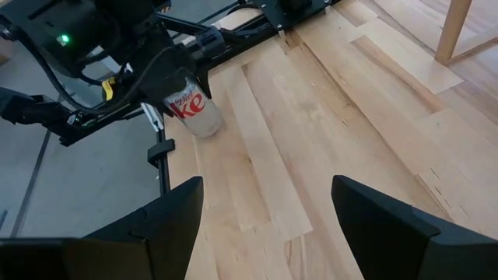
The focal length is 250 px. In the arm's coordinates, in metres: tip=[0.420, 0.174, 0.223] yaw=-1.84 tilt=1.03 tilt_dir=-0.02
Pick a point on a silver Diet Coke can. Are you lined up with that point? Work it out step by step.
Silver Diet Coke can: pixel (190, 110)
Where the gripper would land if lowered straight down: (335, 269)
Gap right in the picture: about -0.165 m
Gap up in the picture: about 0.223 m
Picture right, in the arm's axes = (cos(yaw), sin(yaw)) = (cos(-1.84), sin(-1.84)) = (-0.266, -0.964)
Picture up, in the arm's axes = (-sin(yaw), cos(yaw)) = (0.964, -0.266)
Move = gap right * picture right + gap up * picture up = -0.165 * (-0.266, -0.964) + 0.223 * (0.964, -0.266) = (0.259, 0.100) m
Goal = tip + move = (0.420, 0.174) + (0.259, 0.100) = (0.679, 0.274) m
Length of the move = sqrt(0.259^2 + 0.100^2) = 0.278 m
Lined up (within 0.02 m)? 0.278 >= 0.02, so no
